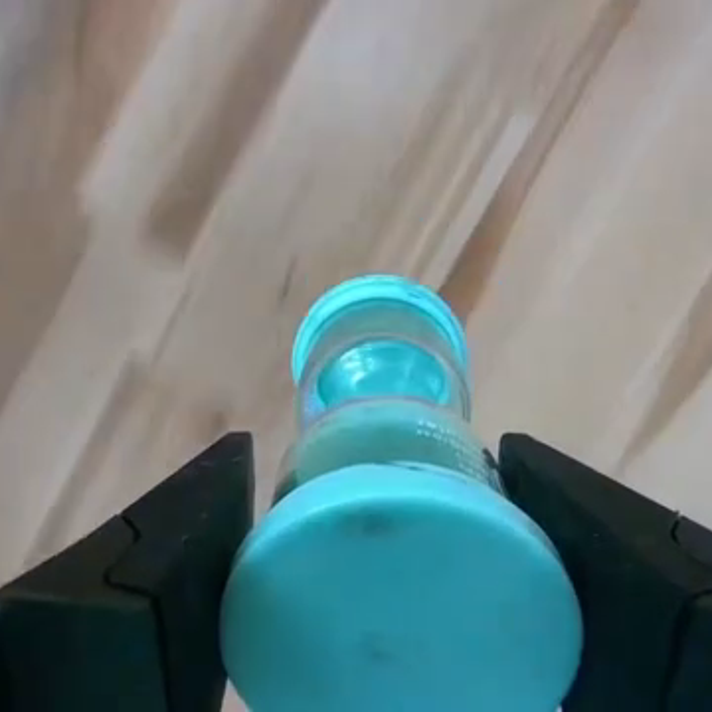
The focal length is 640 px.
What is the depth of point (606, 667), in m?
0.07
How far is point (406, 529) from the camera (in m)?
0.07
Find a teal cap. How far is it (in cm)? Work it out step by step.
Position in the image: (398, 610)
Endpoints: (228, 588), (572, 588)
Size in the image = 572 - 228 = 344 px
Physical size ≈ 4.1 cm
Depth = focal length × physical size / size in the image = 640 × 4.1 / 344 = 7.6 cm
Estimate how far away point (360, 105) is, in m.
0.23
